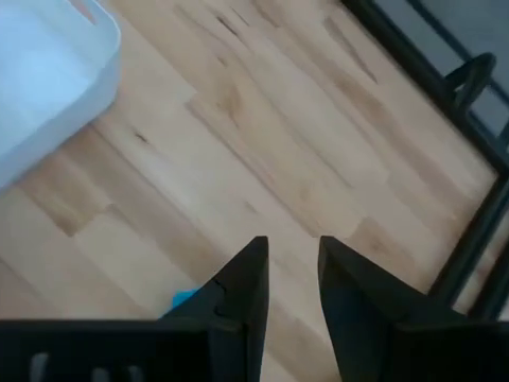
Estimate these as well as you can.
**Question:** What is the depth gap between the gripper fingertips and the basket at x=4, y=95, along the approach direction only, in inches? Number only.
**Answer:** 8.2

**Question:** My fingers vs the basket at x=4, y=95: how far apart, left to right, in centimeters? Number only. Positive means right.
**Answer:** -23.1

